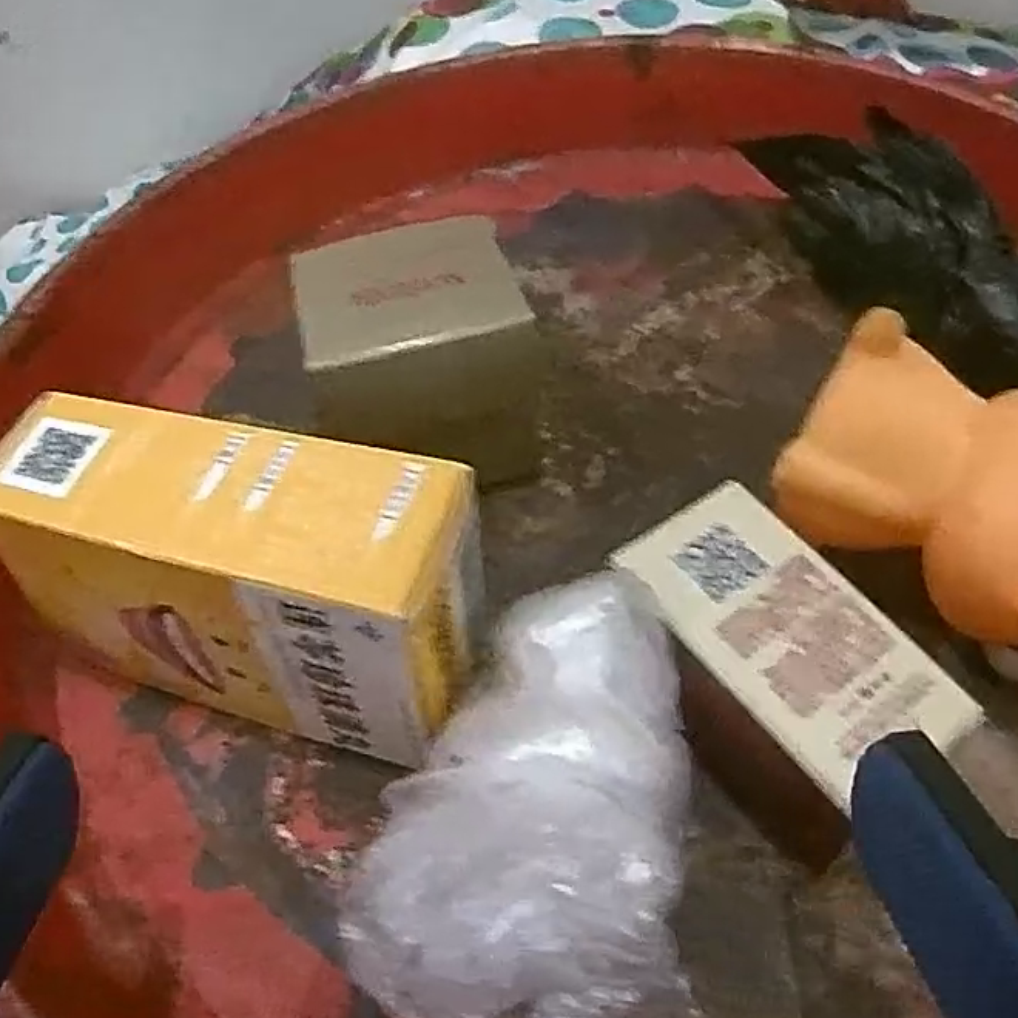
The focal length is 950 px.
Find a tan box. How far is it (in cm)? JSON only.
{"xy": [417, 333], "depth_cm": 17.9}
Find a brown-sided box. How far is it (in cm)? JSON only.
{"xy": [795, 657], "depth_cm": 13.9}
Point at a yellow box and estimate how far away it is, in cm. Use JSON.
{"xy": [239, 588], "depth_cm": 13.6}
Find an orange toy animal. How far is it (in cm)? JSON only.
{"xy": [1011, 495], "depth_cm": 14.3}
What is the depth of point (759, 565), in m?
0.151
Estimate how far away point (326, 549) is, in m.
0.136
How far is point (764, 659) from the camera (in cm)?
14.0
